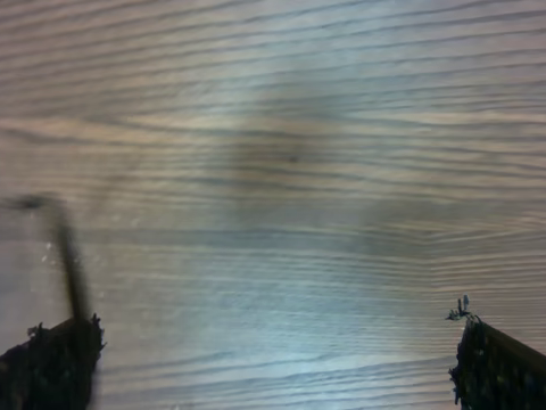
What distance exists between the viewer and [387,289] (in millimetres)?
242

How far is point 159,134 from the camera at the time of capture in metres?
0.229

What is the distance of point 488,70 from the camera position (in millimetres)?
205

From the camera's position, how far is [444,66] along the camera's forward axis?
0.206m

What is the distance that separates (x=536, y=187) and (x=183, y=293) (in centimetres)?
23.5

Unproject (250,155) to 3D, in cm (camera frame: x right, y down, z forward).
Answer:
(-1.3, -3.0, 22.8)

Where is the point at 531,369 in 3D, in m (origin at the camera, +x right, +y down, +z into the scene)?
(0.049, 0.031, 0.068)

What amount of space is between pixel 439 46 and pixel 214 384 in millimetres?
268

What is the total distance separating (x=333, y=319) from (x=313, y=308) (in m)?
0.016

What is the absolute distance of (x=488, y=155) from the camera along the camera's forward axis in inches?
8.49

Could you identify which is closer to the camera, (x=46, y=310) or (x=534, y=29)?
(x=534, y=29)

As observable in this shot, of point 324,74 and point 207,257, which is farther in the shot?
point 207,257

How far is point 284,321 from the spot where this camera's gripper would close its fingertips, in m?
0.165

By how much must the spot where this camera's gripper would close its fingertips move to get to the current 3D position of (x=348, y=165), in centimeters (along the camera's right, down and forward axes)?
(4.4, -5.8, 12.9)

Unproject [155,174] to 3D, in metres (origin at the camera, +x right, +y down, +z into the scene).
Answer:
(-0.074, -0.019, 0.236)

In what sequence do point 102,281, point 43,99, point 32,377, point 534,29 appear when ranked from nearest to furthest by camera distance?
1. point 32,377
2. point 534,29
3. point 43,99
4. point 102,281

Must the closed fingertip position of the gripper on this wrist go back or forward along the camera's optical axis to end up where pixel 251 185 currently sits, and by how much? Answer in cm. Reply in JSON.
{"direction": "forward", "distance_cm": 13.7}

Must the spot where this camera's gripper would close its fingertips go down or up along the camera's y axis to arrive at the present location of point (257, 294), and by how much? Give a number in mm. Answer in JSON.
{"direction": "down", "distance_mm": 26}

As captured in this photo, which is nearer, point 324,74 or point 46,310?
point 324,74

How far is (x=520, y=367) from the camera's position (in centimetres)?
7.1

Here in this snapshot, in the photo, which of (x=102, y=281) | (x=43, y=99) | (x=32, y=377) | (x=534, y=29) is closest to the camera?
(x=32, y=377)

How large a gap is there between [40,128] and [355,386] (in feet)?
0.896

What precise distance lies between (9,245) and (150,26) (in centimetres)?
17.6

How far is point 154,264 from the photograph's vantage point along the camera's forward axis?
251 mm

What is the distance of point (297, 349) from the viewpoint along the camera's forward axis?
25.8cm

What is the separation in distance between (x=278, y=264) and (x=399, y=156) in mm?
103

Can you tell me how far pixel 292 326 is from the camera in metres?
0.254
